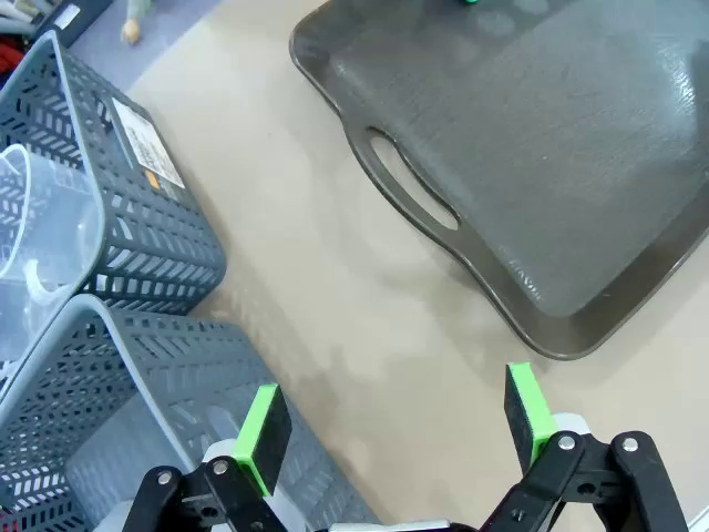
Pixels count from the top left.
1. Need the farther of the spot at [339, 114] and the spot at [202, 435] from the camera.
The spot at [339, 114]
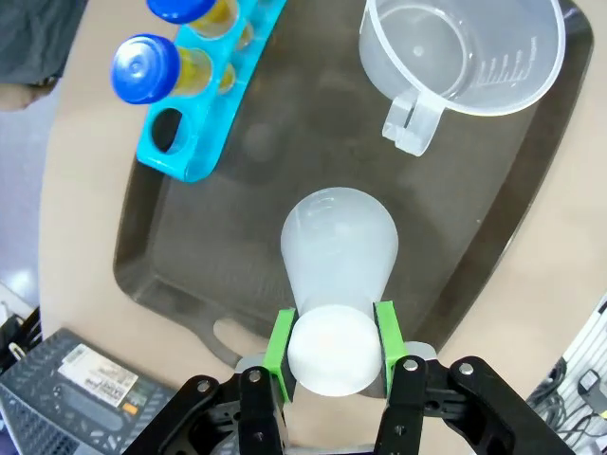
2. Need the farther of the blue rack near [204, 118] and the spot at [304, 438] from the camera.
The spot at [304, 438]
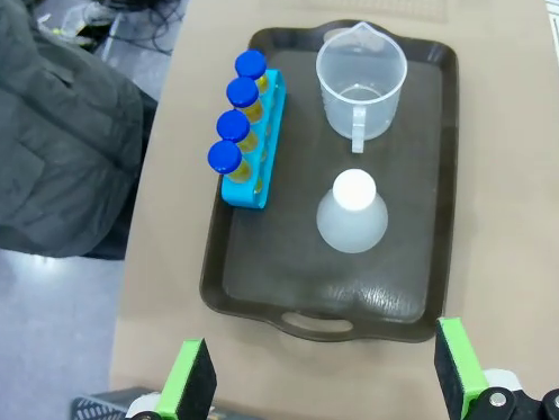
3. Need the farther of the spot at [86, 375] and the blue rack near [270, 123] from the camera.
The spot at [86, 375]
